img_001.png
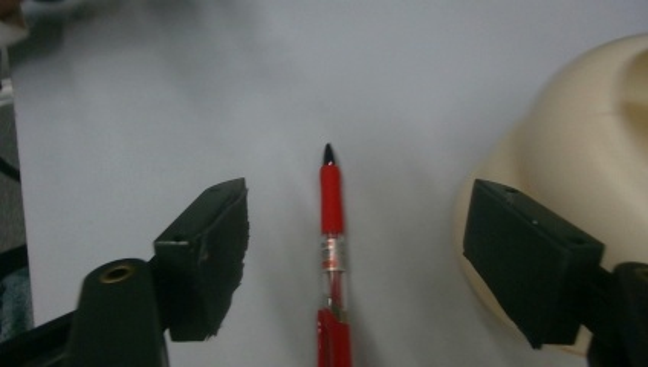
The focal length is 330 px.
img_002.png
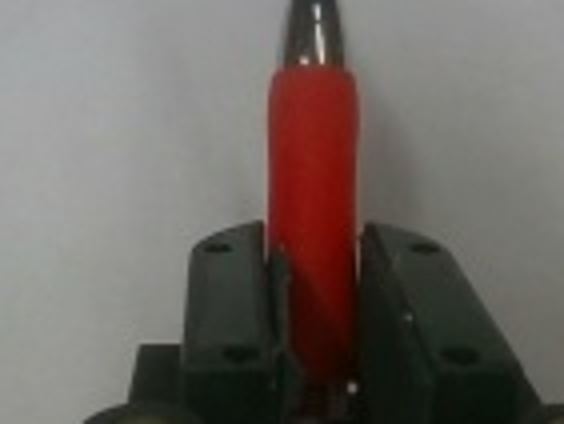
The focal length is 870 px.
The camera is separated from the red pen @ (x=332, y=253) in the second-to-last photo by 16.7 cm.
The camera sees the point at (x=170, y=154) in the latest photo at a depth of 14.5 cm.
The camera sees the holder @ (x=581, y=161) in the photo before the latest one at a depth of 9.3 cm.
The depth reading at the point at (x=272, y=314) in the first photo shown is 15.9 cm.
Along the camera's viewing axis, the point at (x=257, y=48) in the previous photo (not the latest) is 24.2 cm out.
